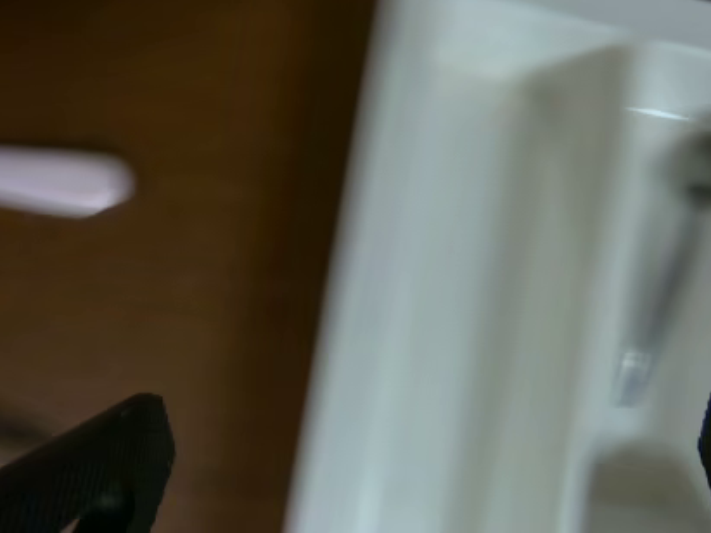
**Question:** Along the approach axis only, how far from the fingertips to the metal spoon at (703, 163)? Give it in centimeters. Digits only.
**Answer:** 17.1

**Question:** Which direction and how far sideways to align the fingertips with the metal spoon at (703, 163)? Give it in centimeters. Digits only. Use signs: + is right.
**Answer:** 12.0

